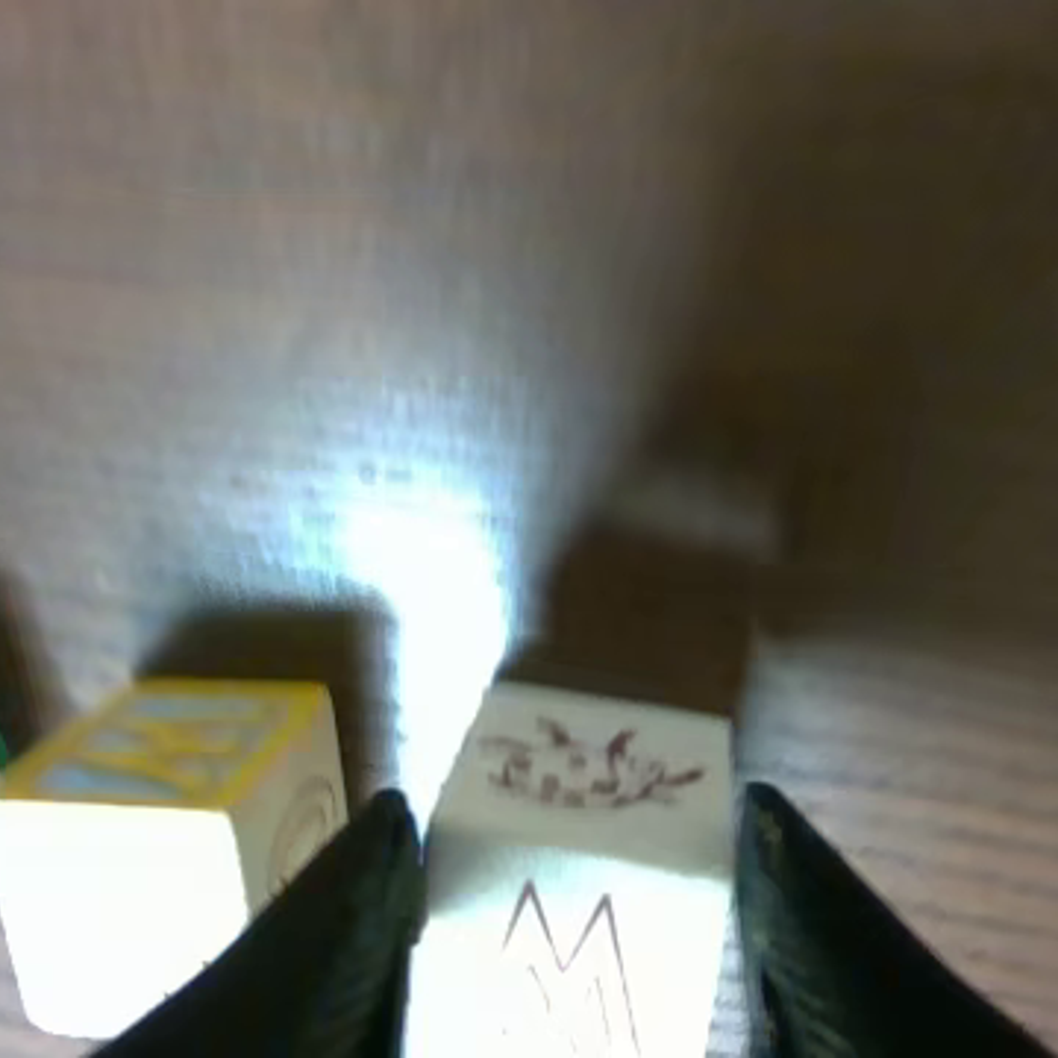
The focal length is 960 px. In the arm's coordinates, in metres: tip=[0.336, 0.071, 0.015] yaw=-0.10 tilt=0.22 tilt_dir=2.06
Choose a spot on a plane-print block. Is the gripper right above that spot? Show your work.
Plane-print block: pixel (154, 821)
Where the gripper would land: (559, 875)
Error right in the picture ≈ -0.042 m
Error up in the picture ≈ 0.003 m
Picture right, in the arm's axes = (cos(yaw), sin(yaw)) = (cos(-0.10), sin(-0.10)) = (0.995, -0.100)
Picture up, in the arm's axes = (-sin(yaw), cos(yaw)) = (0.100, 0.995)
Move = error right * picture right + error up * picture up = -0.042 * (0.995, -0.100) + 0.003 * (0.100, 0.995) = (-0.041, 0.007) m
Goal = tip + move = (0.336, 0.071) + (-0.041, 0.007) = (0.295, 0.078) m
Length of the move = sqrt((-0.041)^2 + 0.007^2) = 0.042 m
Lined up (within 0.02 m)? 0.042 >= 0.02, so no
